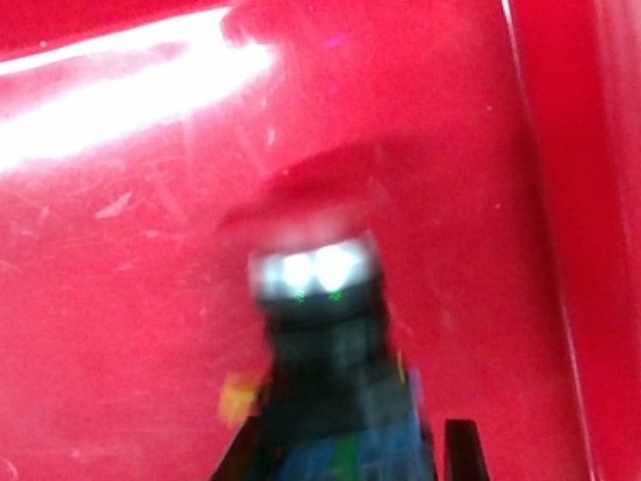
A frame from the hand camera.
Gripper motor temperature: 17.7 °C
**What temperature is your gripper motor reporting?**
17.7 °C

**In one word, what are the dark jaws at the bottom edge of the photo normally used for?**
Gripping

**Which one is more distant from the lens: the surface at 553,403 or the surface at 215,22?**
the surface at 553,403

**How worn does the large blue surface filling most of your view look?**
It's red, not blue, and looks scratched.

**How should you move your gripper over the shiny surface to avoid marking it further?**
Gently, without scraping it.

